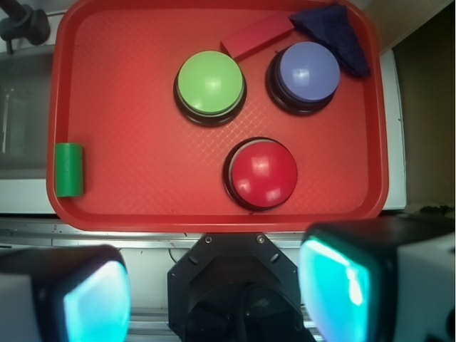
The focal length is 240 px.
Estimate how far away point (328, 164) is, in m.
0.290
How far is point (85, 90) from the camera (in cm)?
28.6
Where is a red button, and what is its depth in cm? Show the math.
Location: (263, 174)
Edge pixels: (231, 197), (289, 152)
Apparent span = sqrt((289 - 231)^2 + (197 - 152)^2) = 73 px
Physical span: about 8.0 cm
Distance from the camera = focal length * physical span / apparent span = 240 * 8.0 / 73 = 26.3 cm
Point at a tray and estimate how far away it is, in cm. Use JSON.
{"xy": [129, 107], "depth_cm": 28.6}
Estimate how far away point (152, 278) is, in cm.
28.1
